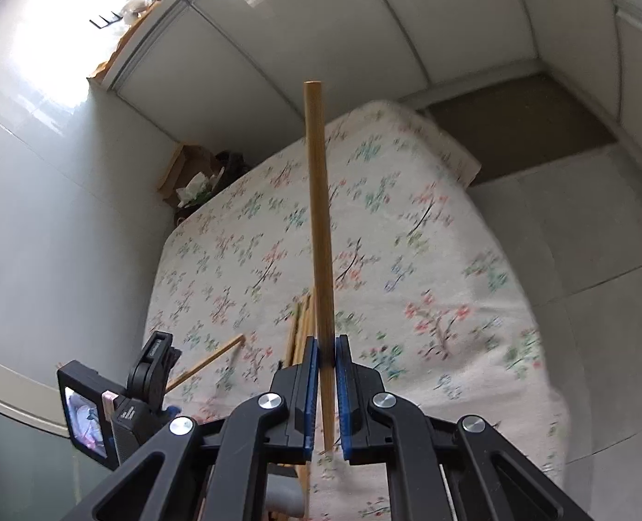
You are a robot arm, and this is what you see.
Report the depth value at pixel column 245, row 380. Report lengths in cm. 29.8 centimeters.
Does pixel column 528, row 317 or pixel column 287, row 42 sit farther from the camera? Pixel column 287, row 42.
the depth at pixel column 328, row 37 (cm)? 59.5 centimeters.
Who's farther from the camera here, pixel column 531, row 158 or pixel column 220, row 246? Pixel column 531, row 158.
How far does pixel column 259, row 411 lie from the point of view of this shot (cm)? 6.9 centimeters.
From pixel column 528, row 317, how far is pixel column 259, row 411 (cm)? 22.2 centimeters.
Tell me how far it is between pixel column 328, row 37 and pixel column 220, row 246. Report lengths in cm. 62.3 centimeters.
